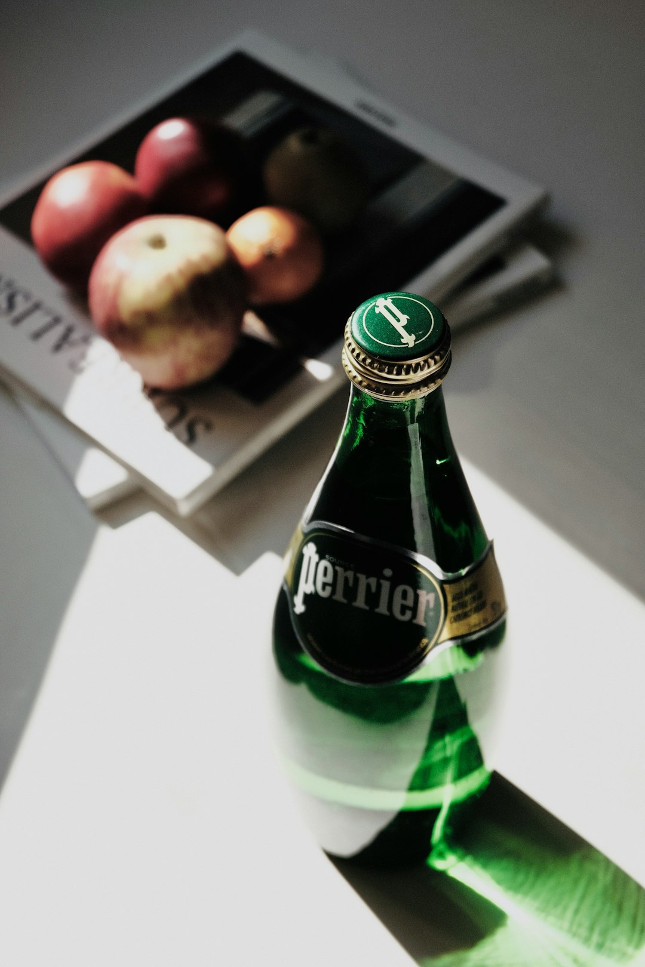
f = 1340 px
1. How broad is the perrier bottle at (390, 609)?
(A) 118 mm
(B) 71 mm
(B)
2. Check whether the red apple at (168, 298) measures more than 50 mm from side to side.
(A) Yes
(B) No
(A)
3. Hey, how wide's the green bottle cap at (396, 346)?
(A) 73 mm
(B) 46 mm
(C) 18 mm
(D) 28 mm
(D)
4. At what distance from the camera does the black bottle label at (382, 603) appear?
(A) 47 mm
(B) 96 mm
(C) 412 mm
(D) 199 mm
(C)
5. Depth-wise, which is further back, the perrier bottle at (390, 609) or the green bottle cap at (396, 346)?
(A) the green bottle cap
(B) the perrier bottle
(B)
